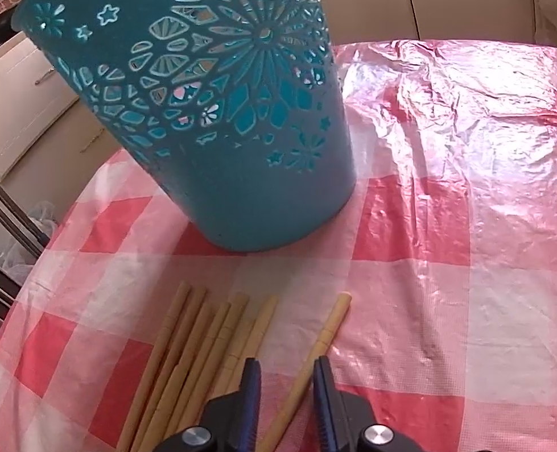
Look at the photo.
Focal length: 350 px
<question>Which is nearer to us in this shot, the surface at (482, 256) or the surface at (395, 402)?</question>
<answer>The surface at (395, 402).</answer>
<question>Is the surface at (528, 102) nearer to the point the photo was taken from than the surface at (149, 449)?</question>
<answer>No.</answer>
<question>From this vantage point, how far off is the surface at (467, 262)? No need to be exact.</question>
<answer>130 mm.</answer>
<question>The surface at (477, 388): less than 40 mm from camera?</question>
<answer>No.</answer>
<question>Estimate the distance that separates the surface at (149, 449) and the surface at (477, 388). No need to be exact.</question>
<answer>131 mm.</answer>
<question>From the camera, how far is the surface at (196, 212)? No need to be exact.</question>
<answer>165 mm.</answer>
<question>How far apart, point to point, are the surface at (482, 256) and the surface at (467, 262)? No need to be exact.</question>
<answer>8 mm.</answer>
